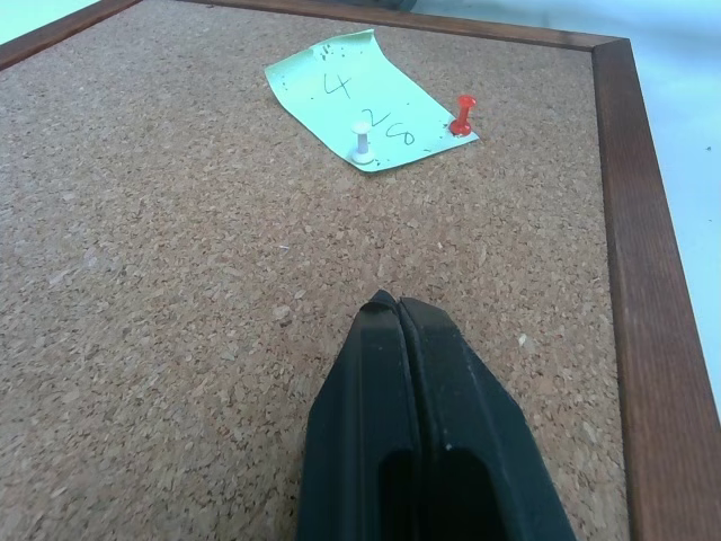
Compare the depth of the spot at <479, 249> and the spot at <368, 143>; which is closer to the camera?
The spot at <479, 249>
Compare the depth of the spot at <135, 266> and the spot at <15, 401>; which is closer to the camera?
The spot at <15, 401>
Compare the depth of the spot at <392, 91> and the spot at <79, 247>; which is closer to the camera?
The spot at <79, 247>
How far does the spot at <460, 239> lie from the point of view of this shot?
12.7 centimetres
